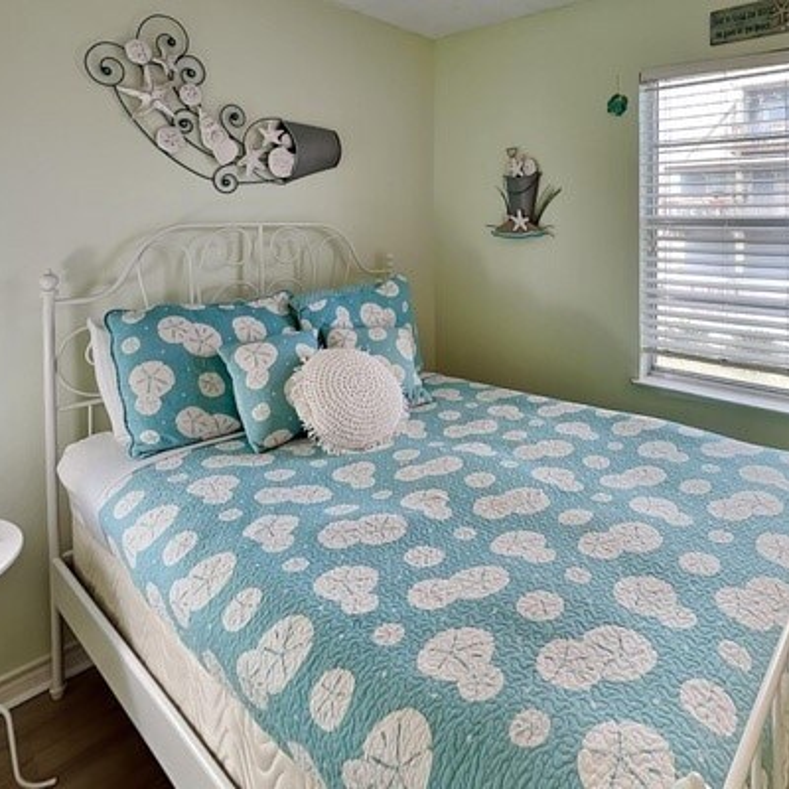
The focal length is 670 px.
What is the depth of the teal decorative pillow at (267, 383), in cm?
193.9
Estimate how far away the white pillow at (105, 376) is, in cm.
191.2
